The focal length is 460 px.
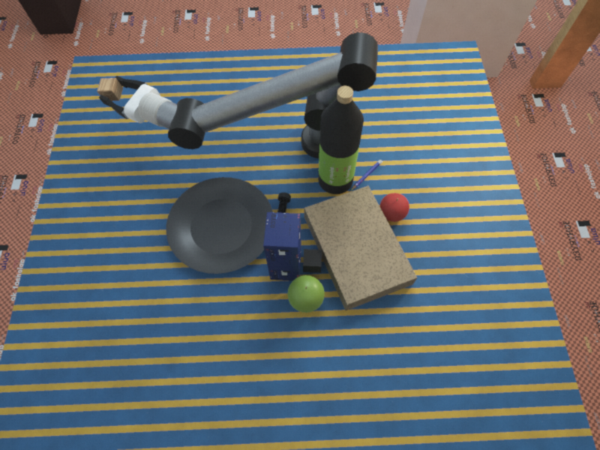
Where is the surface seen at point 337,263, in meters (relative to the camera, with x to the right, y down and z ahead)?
(0.083, 0.084, 0.992)

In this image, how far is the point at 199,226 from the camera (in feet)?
3.56

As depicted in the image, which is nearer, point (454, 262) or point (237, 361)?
point (237, 361)

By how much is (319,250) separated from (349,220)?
0.327 ft

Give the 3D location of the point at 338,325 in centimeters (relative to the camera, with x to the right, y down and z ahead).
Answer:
(8.3, 21.7, 97.9)

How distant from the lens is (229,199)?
1.11 metres

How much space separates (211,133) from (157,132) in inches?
5.71

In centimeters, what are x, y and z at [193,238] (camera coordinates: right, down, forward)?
(-24.9, 3.3, 106.9)

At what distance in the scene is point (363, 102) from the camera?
1251 mm

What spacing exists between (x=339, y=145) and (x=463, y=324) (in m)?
0.47

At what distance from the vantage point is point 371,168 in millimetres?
1144

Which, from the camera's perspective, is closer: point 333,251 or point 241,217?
point 333,251

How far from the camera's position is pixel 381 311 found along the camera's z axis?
99.1 cm

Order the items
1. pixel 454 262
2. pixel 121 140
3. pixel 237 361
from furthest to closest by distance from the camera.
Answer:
pixel 121 140 → pixel 454 262 → pixel 237 361

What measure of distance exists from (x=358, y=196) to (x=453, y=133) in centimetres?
34.5

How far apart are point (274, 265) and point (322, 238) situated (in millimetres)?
137

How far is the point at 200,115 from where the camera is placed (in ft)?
3.25

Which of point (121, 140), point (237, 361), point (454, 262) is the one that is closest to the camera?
point (237, 361)

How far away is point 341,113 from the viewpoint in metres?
0.89

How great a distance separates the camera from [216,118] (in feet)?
3.24

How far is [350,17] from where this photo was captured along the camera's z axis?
2707 millimetres

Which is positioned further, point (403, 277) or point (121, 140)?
point (121, 140)

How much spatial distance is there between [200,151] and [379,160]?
463 millimetres
